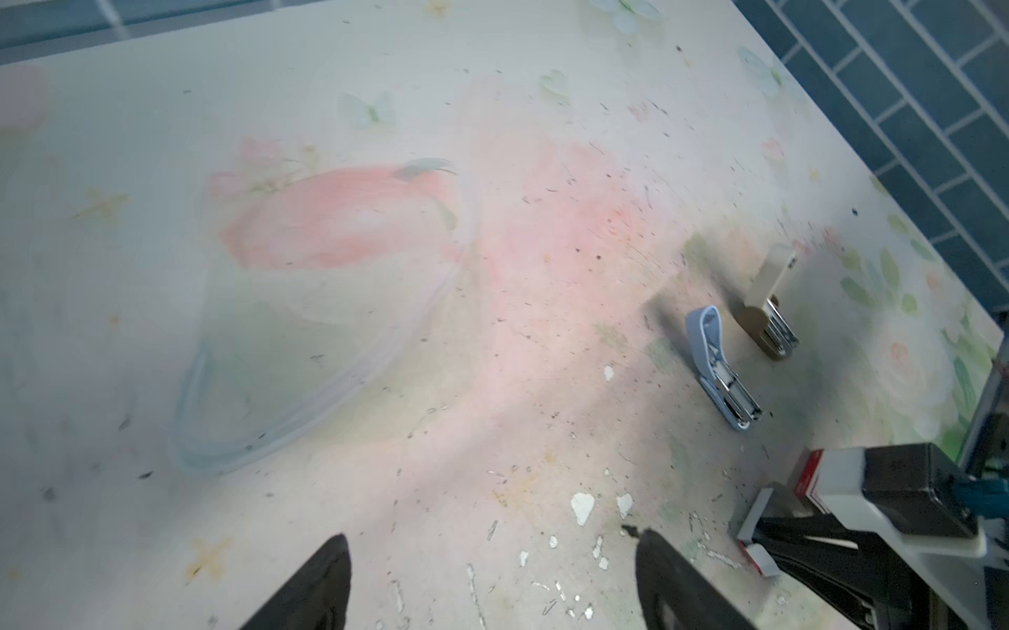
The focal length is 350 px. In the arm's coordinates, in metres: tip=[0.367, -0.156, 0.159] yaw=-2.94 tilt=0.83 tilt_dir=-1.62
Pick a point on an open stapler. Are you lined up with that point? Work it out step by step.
Open stapler: pixel (716, 359)
Spot straight below the gripper: (428, 503)
Gap right in the picture ≈ 0.242 m
Gap up in the picture ≈ 0.103 m
Picture right, in the arm's axes = (cos(yaw), sin(yaw)) = (cos(-2.94), sin(-2.94)) = (-0.980, -0.200)
Picture up, in the arm's axes = (-sin(yaw), cos(yaw)) = (0.200, -0.980)
Move = gap right × picture right + gap up × picture up = 0.242 × (-0.980, -0.200) + 0.103 × (0.200, -0.980) = (-0.217, -0.149) m
Target = tip + move = (0.367, -0.156) + (-0.217, -0.149) = (0.150, -0.305) m
Length of the move = √((-0.217)² + (-0.149)²) = 0.263 m
Lined up (within 0.02 m)? 0.263 ≥ 0.02, so no
